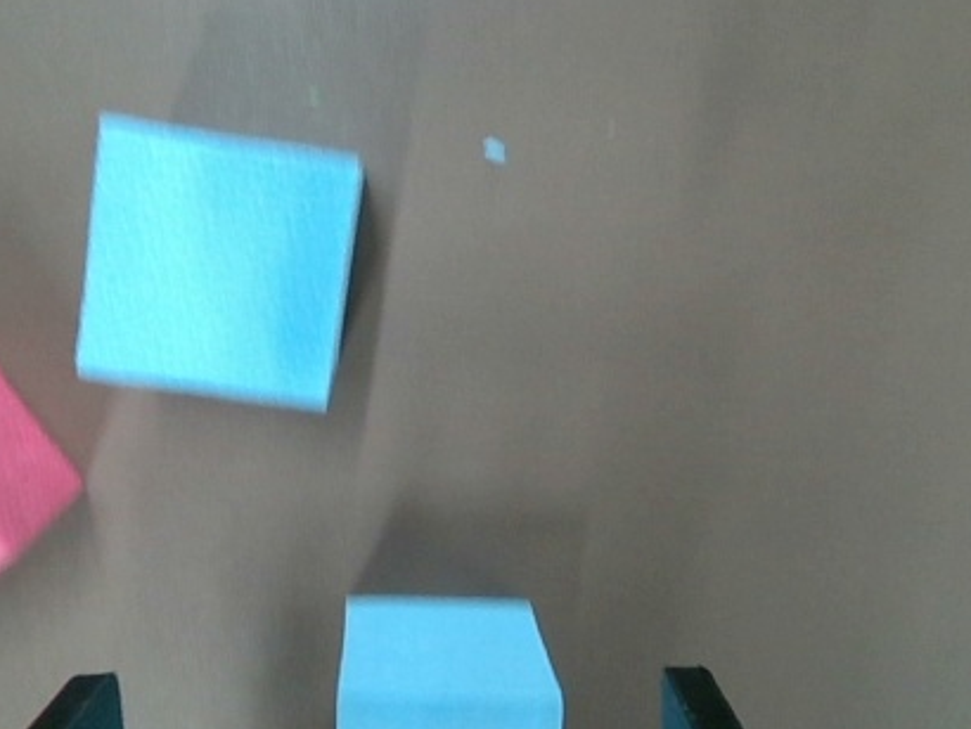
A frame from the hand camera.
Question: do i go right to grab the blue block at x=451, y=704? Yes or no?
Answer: yes

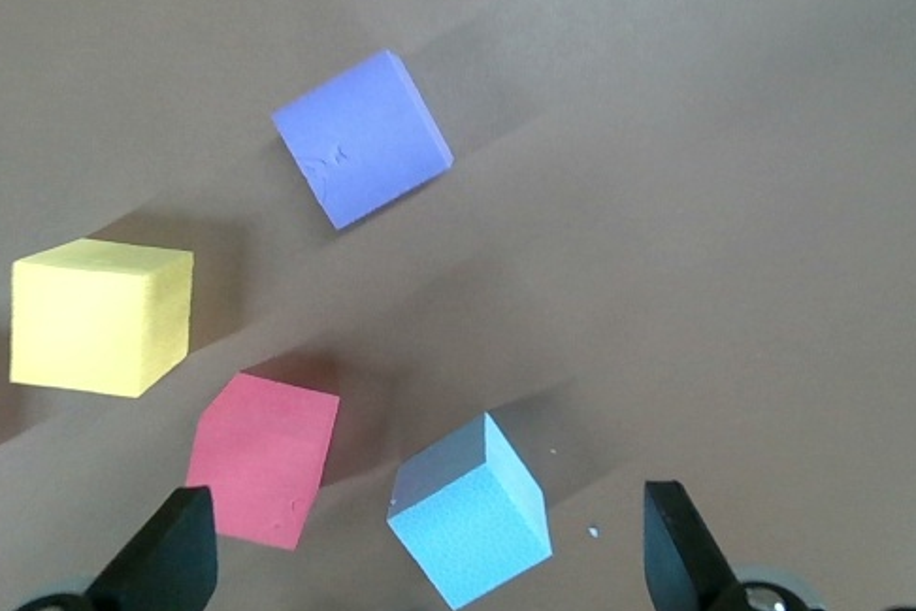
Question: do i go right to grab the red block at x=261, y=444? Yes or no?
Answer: no

